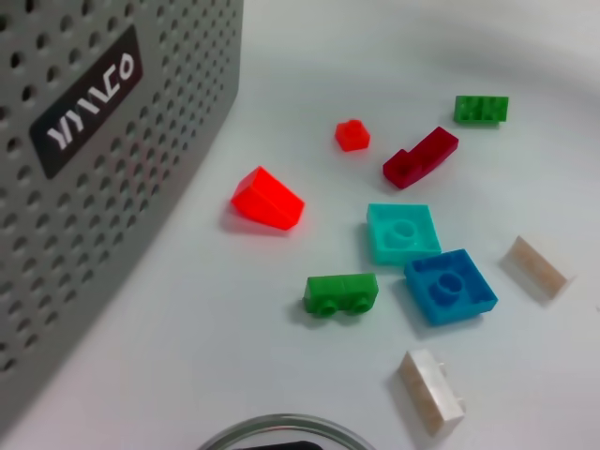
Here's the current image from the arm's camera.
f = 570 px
The distance from the camera to pixel x=402, y=109 is 375 mm.
Along the camera's viewing axis, pixel x=499, y=427 is 234 mm out.
The picture puts pixel x=254, y=243 at a depth of 287 mm.
From the viewpoint of this photo, pixel x=134, y=213 is 236 mm away.
